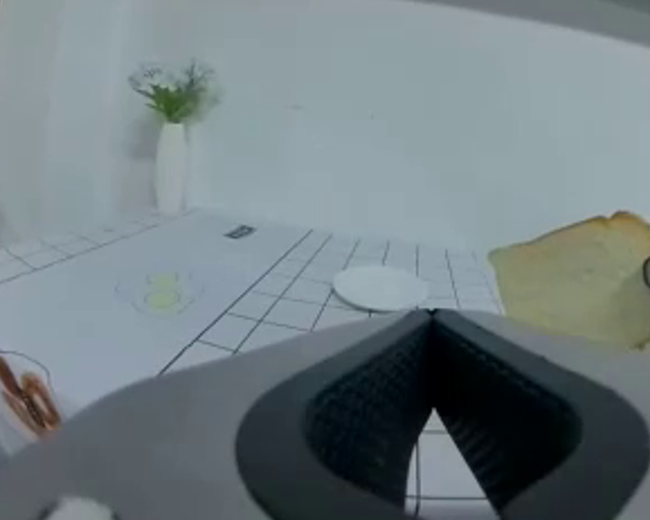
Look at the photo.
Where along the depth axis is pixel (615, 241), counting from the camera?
184 millimeters

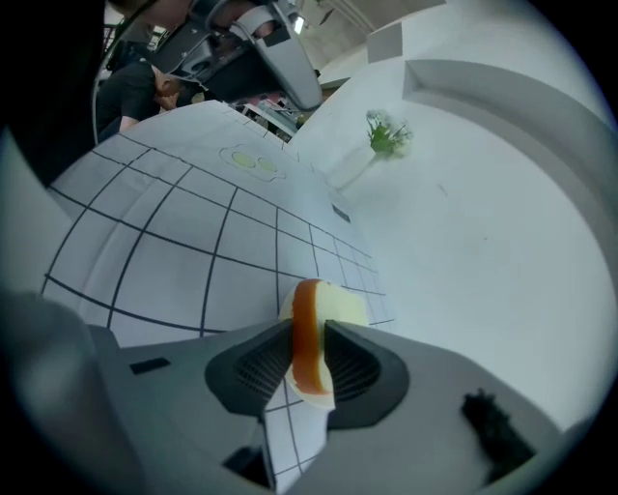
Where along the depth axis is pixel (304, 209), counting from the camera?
296 millimeters

